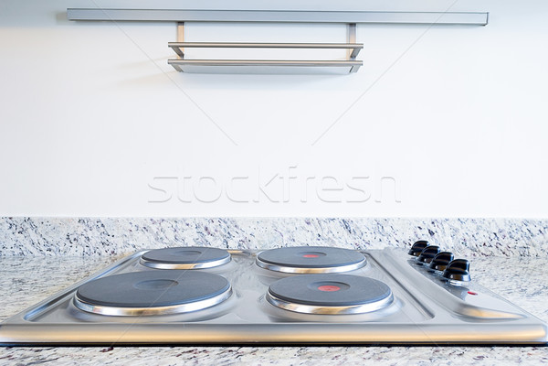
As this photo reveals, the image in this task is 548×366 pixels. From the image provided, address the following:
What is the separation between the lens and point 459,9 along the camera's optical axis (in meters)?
1.24

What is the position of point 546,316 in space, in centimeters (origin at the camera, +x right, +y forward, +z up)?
(42, 67, -20)

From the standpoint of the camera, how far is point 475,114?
4.11ft

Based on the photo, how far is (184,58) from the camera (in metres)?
1.22

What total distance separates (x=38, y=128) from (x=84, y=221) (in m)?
0.30

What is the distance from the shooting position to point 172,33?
4.09 feet

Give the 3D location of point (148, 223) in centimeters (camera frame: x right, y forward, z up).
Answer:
(-36, 124, -12)

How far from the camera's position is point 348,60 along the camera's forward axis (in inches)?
45.5

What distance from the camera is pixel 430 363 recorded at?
511mm

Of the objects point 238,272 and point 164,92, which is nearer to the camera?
point 238,272

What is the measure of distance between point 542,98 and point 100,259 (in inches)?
51.8

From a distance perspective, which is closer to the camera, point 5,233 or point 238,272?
point 238,272

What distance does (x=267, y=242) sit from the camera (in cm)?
124

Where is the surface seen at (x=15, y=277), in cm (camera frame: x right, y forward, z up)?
(-57, 96, -21)

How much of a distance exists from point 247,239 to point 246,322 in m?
0.64

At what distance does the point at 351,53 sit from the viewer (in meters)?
1.22

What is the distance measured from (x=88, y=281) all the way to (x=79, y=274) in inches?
6.7

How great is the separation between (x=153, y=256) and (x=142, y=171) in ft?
1.09

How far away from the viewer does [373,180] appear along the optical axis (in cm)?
126

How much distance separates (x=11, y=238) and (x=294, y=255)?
31.9 inches

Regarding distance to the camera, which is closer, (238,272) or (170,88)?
(238,272)
